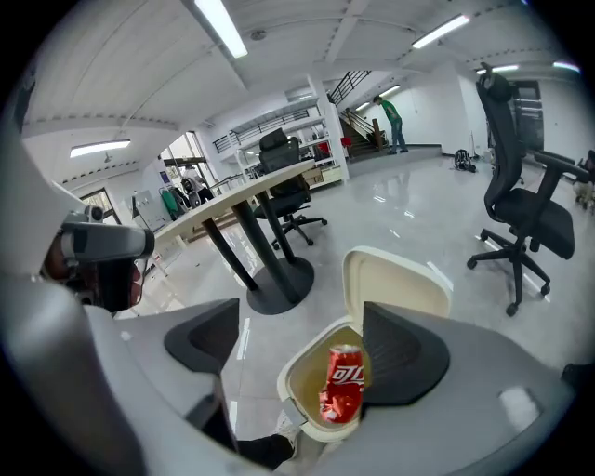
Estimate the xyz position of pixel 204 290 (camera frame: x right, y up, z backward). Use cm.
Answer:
(-104.3, -59.1, -125.0)

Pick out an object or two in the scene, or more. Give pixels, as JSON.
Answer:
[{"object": "can", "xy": [343, 384]}]

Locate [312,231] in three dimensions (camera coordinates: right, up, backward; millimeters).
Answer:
(115, 43, -1586)

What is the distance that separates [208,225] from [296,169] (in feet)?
2.162

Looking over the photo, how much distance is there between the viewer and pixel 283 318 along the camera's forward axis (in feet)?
2.572

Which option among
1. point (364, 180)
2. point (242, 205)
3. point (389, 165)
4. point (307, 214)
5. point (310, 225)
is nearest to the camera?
point (242, 205)

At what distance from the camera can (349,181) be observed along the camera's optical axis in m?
2.917

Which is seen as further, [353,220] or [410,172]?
[410,172]

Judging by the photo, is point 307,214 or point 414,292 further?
point 307,214

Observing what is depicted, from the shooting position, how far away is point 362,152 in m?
4.558

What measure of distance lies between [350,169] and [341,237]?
2613 millimetres

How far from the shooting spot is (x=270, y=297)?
952mm

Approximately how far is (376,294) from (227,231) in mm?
3110

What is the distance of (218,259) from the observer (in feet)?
5.746

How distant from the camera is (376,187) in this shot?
214.9 centimetres

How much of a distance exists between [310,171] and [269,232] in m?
1.648

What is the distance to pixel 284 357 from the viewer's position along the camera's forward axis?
0.577 m

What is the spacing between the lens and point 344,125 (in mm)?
4977
